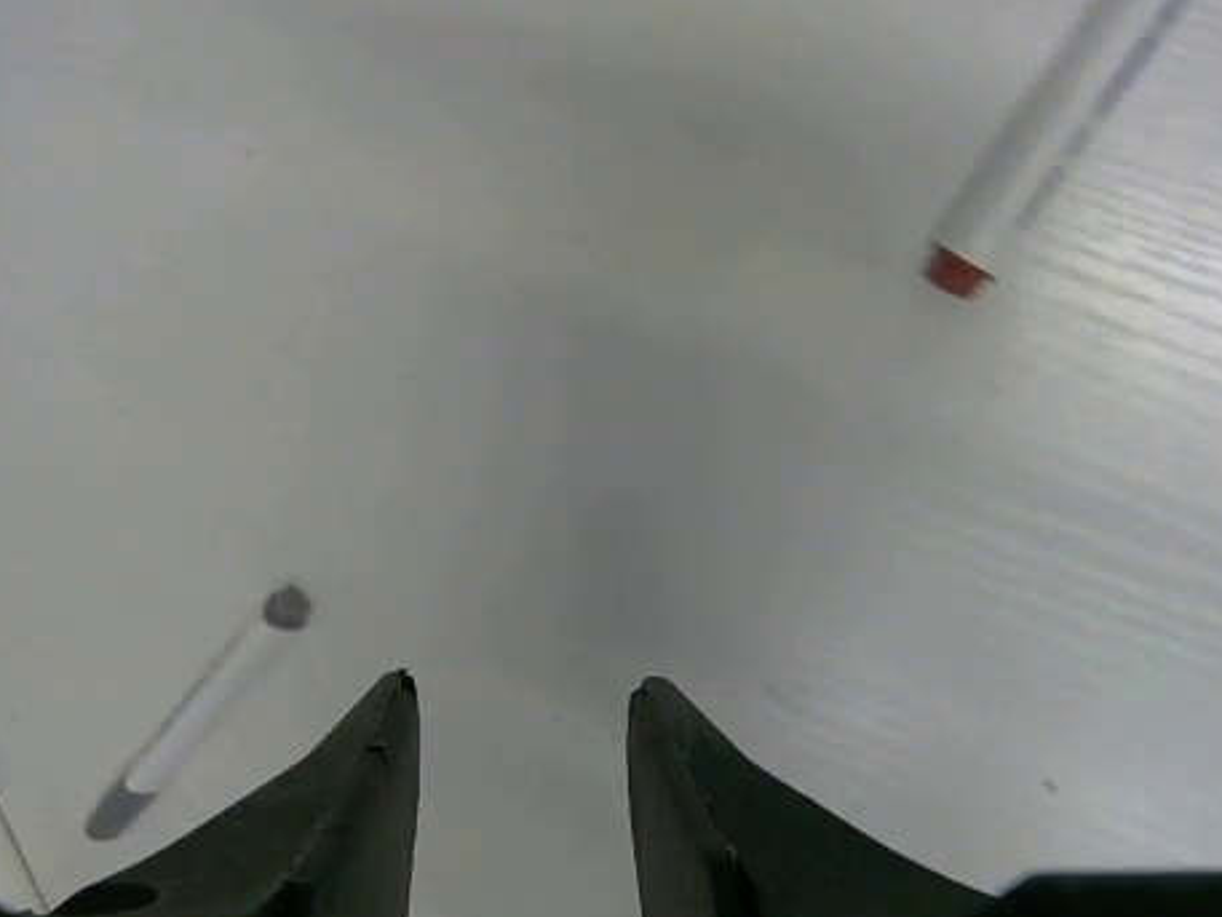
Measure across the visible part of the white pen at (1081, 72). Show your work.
True span ~ 1.5 cm
Endpoints: (1056, 55), (1122, 101)
Span in pixels = sqrt((1122 - 1056)**2 + (101 - 55)**2) = 80 px
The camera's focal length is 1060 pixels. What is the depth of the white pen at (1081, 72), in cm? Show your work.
Depth = focal length * true span / span in pixels = 1060 * 1.5 / 80 = 19.9 cm
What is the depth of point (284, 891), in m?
0.07
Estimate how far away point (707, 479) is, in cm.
24.5
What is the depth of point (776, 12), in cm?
21.3
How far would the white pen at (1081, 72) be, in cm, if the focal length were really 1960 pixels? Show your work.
Depth = focal length * true span / span in pixels = 1960 * 1.5 / 80 = 36.8 cm
